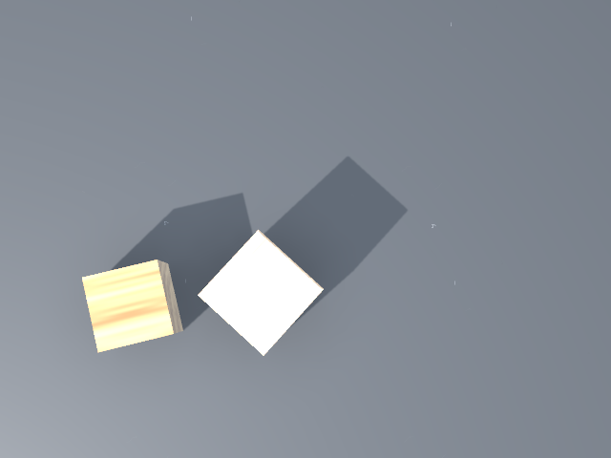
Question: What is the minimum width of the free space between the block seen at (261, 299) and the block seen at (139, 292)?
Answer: 1.7 cm.

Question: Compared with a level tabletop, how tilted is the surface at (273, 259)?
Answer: 0 degrees.

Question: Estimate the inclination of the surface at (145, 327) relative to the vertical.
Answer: 90 degrees.

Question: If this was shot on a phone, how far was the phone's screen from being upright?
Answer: 84 degrees.

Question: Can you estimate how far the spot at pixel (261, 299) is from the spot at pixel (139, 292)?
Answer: 6.3 cm.

